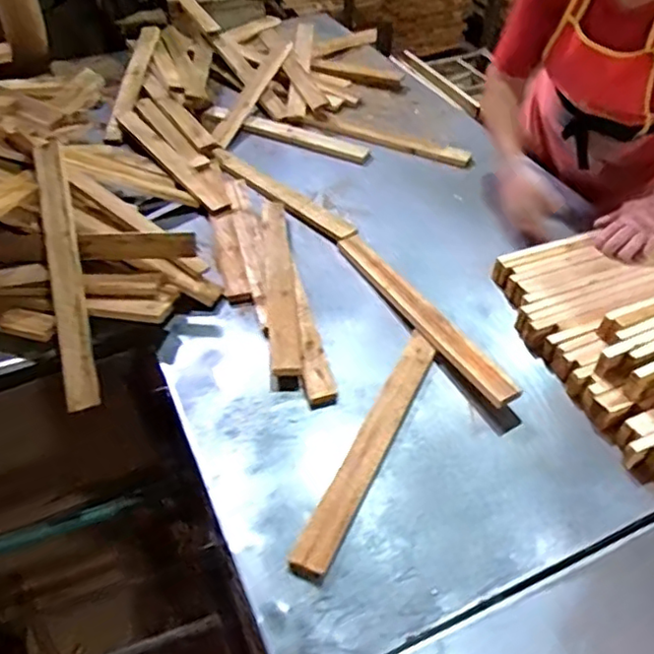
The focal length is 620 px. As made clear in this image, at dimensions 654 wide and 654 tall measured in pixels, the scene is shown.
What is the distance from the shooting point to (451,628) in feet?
2.53

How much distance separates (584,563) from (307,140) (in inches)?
44.06

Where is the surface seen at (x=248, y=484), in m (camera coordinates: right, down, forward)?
(-0.114, 0.227, 0.907)

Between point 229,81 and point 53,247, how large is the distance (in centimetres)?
95.4

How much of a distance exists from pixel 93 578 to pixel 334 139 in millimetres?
1219

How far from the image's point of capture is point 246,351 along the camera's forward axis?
107.1 cm

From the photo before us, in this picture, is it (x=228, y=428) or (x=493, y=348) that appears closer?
(x=228, y=428)

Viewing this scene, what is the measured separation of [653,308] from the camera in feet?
3.36

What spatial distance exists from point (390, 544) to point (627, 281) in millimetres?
650

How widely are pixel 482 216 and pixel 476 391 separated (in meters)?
0.52

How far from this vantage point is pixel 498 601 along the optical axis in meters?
0.79

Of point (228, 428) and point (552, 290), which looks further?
point (552, 290)

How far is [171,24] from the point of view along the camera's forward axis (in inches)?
76.66

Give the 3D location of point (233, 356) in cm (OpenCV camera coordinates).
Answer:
(-16.0, 4.9, 106.3)

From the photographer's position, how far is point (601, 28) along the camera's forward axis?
1.16m

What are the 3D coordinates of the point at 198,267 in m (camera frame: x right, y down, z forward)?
(-0.245, -0.114, 1.174)

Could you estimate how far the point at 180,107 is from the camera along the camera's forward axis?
1.59 meters

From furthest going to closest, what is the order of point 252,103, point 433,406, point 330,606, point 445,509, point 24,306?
1. point 252,103
2. point 24,306
3. point 433,406
4. point 445,509
5. point 330,606

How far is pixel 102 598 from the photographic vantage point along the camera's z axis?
56.48 inches

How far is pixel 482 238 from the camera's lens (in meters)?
1.39

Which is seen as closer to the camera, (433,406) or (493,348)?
(433,406)

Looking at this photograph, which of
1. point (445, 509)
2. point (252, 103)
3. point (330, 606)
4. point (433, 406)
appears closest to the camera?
point (330, 606)

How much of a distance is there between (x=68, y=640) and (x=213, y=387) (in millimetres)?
807
